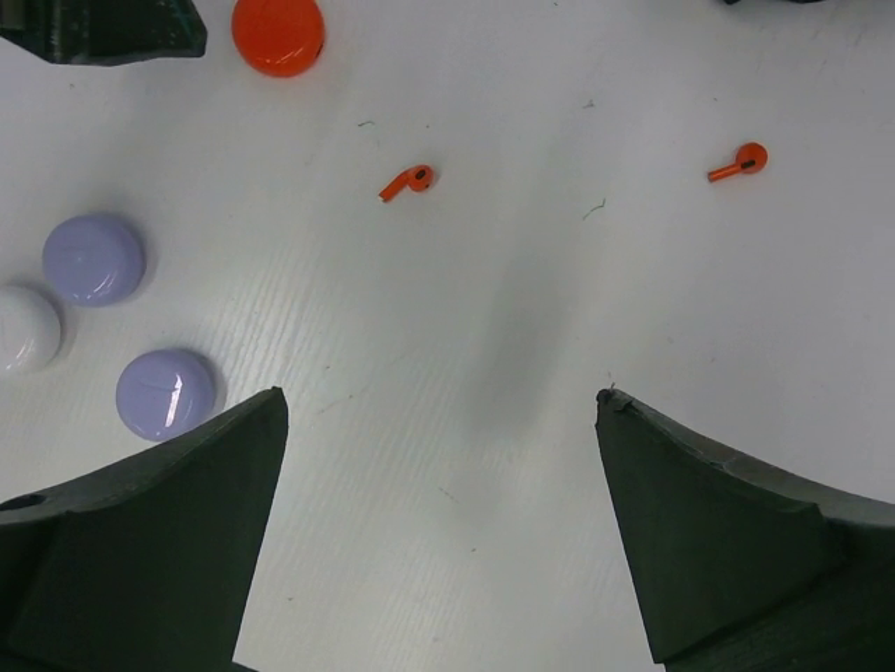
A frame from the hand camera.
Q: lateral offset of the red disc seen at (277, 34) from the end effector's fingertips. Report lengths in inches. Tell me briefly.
Estimate: 3.4 inches to the left.
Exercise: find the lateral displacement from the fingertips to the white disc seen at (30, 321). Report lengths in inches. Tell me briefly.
8.8 inches to the left.
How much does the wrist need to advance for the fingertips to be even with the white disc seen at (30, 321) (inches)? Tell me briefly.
4.4 inches ahead.
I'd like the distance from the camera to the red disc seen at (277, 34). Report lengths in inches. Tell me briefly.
Approximately 11.3 inches.
